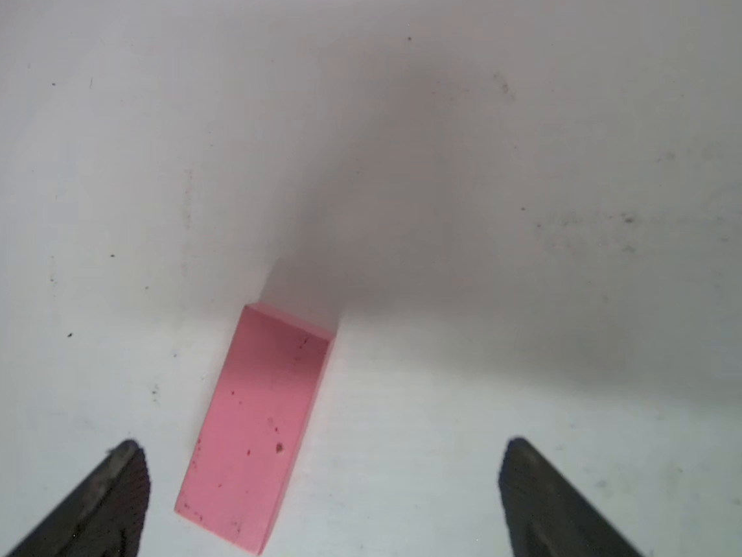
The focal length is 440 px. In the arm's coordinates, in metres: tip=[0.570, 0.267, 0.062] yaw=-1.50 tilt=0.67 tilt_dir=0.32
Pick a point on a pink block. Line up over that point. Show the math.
Pink block: pixel (251, 433)
Where the gripper would land: (354, 412)
Error right in the picture ≈ -0.028 m
Error up in the picture ≈ -0.004 m
Picture right, in the arm's axes = (cos(yaw), sin(yaw)) = (cos(-1.50), sin(-1.50)) = (0.071, -0.997)
Picture up, in the arm's axes = (-sin(yaw), cos(yaw)) = (0.997, 0.071)
Move = error right × picture right + error up × picture up = -0.028 × (0.071, -0.997) + (-0.004) × (0.997, 0.071) = (-0.006, 0.028) m
Target = tip + move = (0.570, 0.267) + (-0.006, 0.028) = (0.564, 0.295) m
Distance to move = √((-0.006)² + 0.028²) = 0.029 m
Lined up already (within 0.02 m)? 0.029 ≥ 0.02, so no
